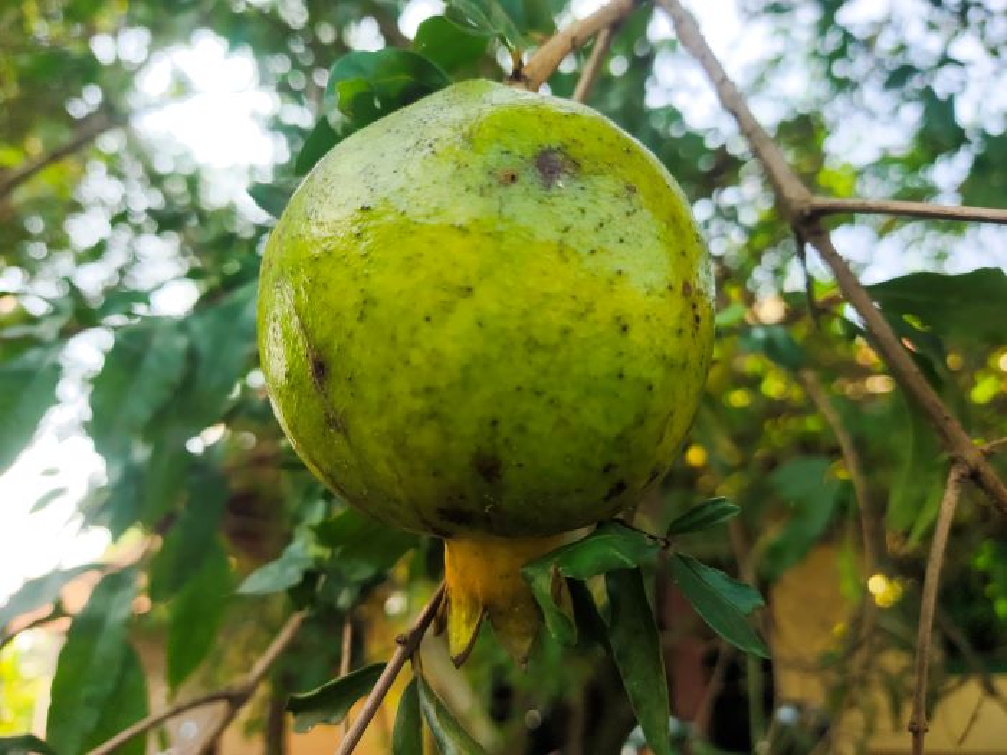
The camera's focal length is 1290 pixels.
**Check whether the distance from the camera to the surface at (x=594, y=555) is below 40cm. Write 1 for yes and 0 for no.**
1

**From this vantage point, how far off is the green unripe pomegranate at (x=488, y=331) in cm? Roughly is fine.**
20

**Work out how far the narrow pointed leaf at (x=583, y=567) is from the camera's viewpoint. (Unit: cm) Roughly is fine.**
21

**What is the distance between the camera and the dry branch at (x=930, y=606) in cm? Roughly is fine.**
23

